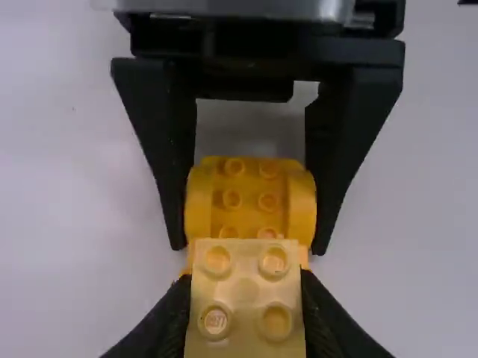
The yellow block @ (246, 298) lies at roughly eight centimetres from the camera.
